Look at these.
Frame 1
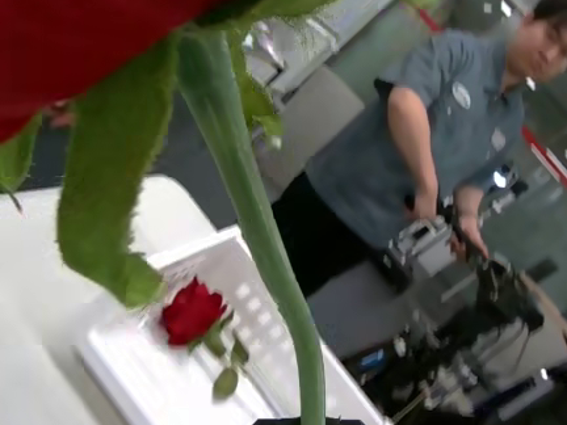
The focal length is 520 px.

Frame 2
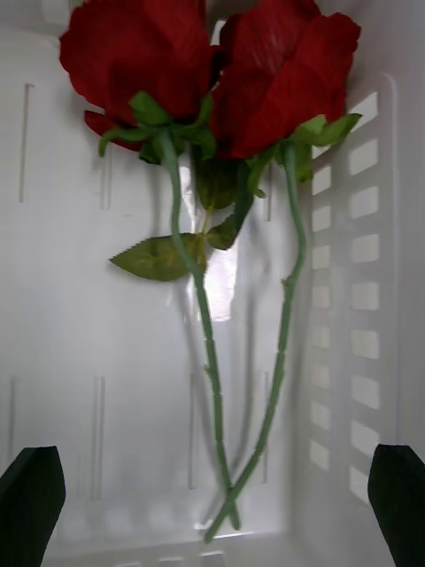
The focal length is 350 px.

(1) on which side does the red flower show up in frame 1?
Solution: left
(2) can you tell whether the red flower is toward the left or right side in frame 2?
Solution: right
